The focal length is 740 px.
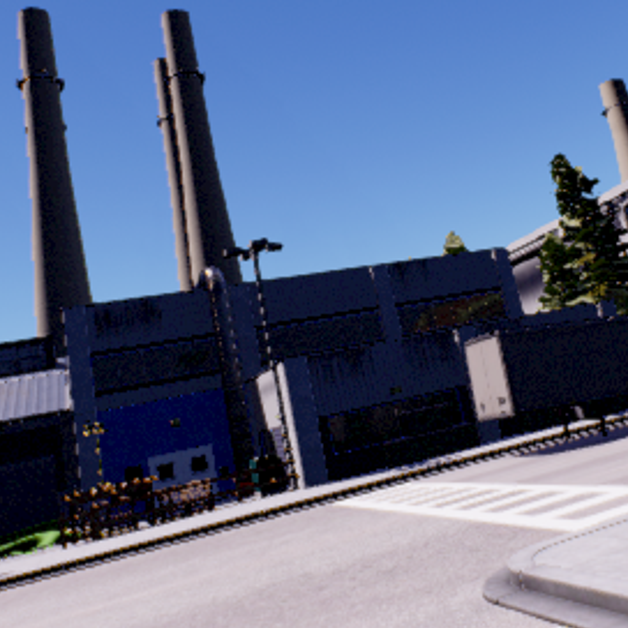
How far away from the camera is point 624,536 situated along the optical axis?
32.8 ft

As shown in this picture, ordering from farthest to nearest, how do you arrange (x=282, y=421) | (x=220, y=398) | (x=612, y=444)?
1. (x=220, y=398)
2. (x=282, y=421)
3. (x=612, y=444)

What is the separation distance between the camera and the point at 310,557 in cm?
1592

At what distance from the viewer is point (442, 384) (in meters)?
32.6

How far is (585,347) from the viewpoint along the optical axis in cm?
2599

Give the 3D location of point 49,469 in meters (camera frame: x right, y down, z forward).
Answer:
(-13.94, 8.00, 42.52)

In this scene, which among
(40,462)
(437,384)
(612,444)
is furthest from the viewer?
(40,462)

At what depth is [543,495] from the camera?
54.6 ft

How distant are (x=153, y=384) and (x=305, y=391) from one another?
9.86 m

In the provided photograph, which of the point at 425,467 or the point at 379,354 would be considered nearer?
the point at 425,467

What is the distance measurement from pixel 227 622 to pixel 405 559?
320 cm

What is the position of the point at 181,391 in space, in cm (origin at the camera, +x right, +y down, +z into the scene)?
(-628, 352, 3753)

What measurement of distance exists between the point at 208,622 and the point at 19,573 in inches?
508

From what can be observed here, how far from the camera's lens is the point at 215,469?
1470 inches

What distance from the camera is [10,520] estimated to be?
41.6 m

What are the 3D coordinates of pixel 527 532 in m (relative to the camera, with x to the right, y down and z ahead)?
(3.75, 3.70, 13.19)

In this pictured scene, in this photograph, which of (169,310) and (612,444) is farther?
(169,310)

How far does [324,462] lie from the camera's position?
30.4 metres

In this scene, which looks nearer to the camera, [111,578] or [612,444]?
[111,578]

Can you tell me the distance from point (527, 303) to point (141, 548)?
5989 centimetres

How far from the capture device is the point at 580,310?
35.3 metres

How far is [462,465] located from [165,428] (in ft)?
52.3

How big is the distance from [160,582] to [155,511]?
12.1 metres
